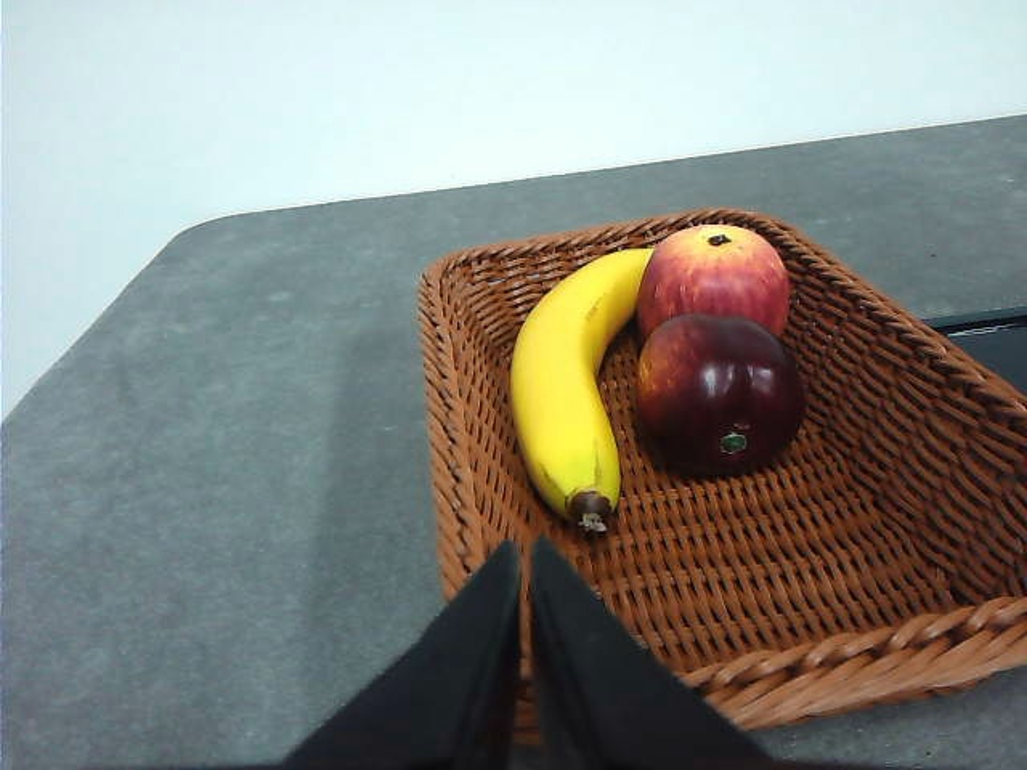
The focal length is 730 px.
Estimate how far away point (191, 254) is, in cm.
61.7
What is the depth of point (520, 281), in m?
0.397
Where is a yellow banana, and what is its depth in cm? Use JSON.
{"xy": [564, 385], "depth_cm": 29.2}
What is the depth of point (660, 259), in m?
0.337
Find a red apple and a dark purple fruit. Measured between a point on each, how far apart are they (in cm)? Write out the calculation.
Red apple: pixel (714, 276), depth ≈ 31.6 cm
Dark purple fruit: pixel (718, 392), depth ≈ 27.1 cm
Gap in the image plane ≈ 5.1 cm
Depth gap = 31.6 - 27.1 = 4.5 cm
Distance = √(gap in the image plane² + depth gap²) = √(5.1² + 4.5²) = 6.8 cm
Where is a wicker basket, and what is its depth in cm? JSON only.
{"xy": [901, 482], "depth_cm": 27.2}
